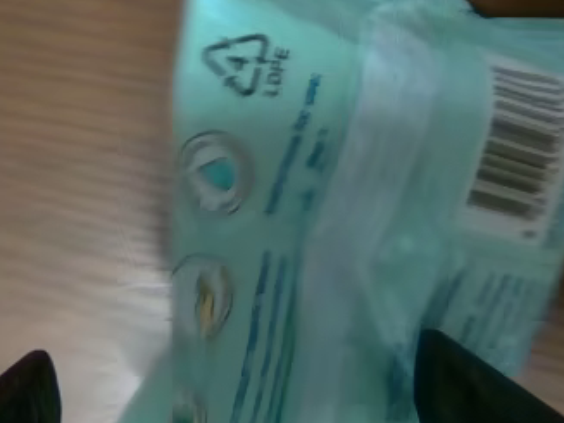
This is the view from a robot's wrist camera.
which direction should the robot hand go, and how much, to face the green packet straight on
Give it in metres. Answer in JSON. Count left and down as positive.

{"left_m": -0.032, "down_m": -0.039}

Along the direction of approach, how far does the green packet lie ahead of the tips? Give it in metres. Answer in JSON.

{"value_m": 0.026}

